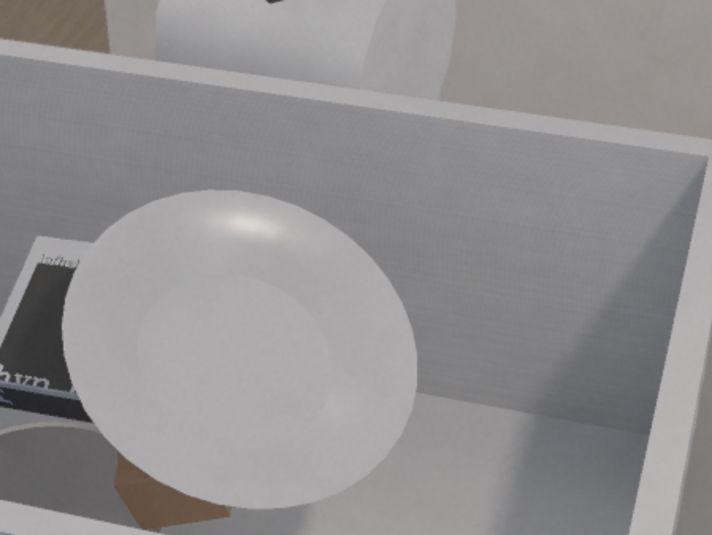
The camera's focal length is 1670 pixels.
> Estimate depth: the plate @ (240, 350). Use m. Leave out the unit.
0.698
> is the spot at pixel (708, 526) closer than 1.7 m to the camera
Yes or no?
Yes.
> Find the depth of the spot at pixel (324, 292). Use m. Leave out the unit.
0.719
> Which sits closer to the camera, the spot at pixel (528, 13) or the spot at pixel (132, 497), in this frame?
spot at pixel (132, 497)
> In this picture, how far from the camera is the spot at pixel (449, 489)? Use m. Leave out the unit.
0.802
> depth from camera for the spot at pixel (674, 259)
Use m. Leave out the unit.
0.765
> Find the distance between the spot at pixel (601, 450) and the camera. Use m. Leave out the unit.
0.823
